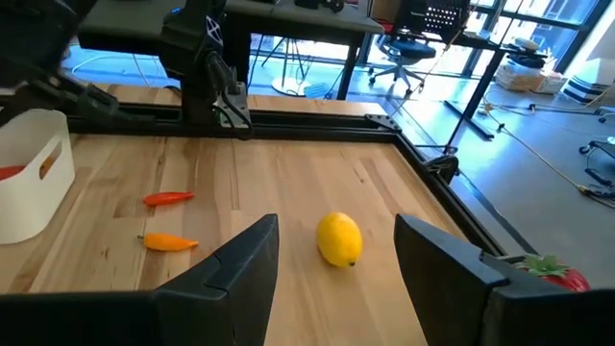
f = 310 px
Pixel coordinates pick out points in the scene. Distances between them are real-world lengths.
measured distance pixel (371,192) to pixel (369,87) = 321.4 centimeters
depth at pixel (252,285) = 7.0 centimeters
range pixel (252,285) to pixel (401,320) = 29.5 centimeters
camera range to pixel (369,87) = 349.1 centimeters
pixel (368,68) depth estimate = 368.5 centimeters
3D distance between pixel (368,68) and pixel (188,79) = 350.6 centimeters
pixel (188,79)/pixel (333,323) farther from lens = pixel (188,79)
